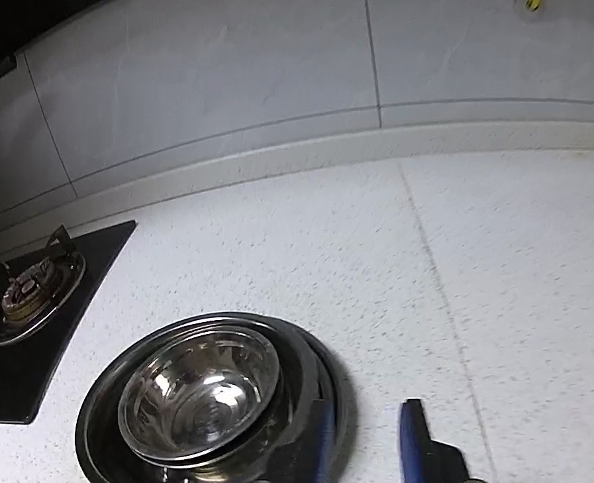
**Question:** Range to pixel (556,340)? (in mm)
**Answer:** About 279 millimetres

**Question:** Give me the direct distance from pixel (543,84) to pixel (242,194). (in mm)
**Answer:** About 516 millimetres

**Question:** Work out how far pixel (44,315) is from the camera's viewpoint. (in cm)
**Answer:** About 48.5 centimetres

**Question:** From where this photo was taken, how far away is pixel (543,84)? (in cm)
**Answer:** About 53.7 centimetres

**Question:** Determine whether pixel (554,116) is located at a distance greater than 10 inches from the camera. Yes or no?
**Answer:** Yes

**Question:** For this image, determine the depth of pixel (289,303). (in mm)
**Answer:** About 395 millimetres

